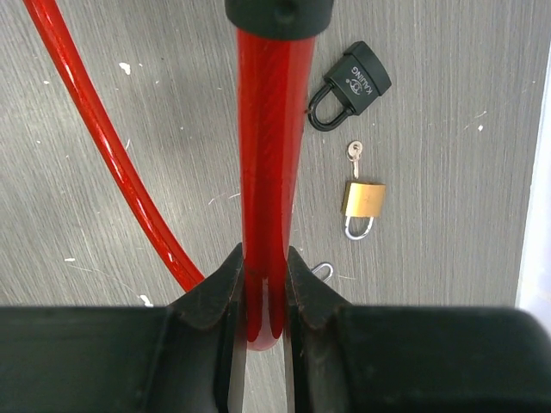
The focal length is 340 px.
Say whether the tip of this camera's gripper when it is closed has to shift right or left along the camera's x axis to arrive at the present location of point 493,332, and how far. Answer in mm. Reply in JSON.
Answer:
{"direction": "right", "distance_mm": 24}

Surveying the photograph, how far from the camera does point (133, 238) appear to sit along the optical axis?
1.095ft

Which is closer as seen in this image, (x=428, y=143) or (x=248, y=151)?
(x=248, y=151)

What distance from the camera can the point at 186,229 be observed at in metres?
0.348

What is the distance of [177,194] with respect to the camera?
0.334 m

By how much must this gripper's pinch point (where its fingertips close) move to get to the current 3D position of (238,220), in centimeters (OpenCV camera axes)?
(-3.3, -0.7, 21.4)

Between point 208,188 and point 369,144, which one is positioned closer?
point 208,188

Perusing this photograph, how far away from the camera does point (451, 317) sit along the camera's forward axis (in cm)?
3.4

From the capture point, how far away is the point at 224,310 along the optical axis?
0.251ft

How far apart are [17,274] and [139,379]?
35.8cm

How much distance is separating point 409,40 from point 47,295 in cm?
45.5

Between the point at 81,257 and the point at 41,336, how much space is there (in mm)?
333

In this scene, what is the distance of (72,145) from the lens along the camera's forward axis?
0.962 ft

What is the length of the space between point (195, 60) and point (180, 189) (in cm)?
12.1

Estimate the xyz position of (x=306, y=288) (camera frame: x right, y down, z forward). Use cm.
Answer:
(1.0, 2.1, 9.2)

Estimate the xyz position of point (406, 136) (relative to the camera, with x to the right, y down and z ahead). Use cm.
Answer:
(16.1, -8.8, 40.0)

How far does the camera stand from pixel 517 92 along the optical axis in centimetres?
43.4

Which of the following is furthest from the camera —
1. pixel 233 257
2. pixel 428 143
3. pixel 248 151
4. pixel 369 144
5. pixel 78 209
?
pixel 428 143

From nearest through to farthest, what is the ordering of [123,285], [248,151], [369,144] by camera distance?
[248,151], [123,285], [369,144]

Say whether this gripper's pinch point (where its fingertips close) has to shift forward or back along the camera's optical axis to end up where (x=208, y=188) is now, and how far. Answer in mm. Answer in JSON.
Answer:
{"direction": "forward", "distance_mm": 193}

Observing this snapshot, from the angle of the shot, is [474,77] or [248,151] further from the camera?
[474,77]

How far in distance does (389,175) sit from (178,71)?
263 millimetres

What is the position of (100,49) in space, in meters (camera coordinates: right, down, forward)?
(-0.142, -0.134, 0.279)

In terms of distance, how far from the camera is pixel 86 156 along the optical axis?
0.299 m

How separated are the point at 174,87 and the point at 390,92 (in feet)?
0.763

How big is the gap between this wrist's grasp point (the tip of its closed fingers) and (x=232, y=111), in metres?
0.214

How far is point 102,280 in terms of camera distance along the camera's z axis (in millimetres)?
336
